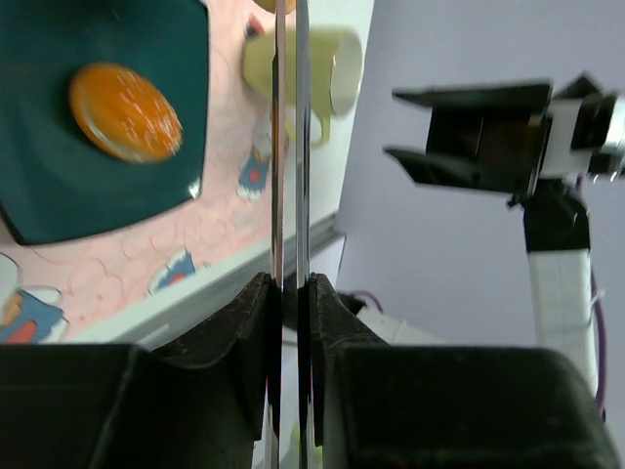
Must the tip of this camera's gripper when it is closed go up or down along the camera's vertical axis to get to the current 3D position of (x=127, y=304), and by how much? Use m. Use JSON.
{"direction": "down", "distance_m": 0.046}

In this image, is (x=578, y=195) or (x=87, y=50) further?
(x=578, y=195)

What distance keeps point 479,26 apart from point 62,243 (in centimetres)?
70.9

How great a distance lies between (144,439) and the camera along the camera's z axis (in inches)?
1.56

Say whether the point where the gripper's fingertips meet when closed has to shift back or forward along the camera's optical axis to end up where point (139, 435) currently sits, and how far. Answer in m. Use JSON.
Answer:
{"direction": "back", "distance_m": 0.111}

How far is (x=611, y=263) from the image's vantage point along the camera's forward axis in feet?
2.119

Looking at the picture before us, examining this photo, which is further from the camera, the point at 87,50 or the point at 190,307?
the point at 190,307

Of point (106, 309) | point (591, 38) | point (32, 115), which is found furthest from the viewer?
point (591, 38)

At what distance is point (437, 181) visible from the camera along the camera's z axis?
0.343m

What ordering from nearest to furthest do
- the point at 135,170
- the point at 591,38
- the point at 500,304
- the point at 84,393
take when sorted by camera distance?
the point at 84,393 < the point at 135,170 < the point at 591,38 < the point at 500,304

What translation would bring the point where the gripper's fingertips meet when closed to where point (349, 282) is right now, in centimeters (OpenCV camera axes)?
(11.1, 9.0, 77.2)

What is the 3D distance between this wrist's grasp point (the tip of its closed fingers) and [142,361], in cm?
11.1

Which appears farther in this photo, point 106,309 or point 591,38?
point 591,38

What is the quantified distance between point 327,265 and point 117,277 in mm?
542

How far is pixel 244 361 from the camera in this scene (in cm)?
7.7

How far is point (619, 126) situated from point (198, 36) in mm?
331

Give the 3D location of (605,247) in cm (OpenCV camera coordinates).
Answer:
(51.0, 1.6, 64.3)

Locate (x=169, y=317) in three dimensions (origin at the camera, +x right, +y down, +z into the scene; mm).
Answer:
(-152, 88, 427)

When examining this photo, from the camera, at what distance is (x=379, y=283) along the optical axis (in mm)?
884

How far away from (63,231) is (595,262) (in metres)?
0.777

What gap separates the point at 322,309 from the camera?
0.102m

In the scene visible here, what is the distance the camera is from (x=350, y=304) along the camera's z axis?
59.8 cm

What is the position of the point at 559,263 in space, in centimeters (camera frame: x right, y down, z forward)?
(26.5, 2.6, 39.6)

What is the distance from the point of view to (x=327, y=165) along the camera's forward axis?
2.261 feet

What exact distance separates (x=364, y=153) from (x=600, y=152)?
54.1cm

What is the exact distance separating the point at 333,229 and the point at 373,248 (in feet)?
0.338

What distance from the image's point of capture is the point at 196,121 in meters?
0.348
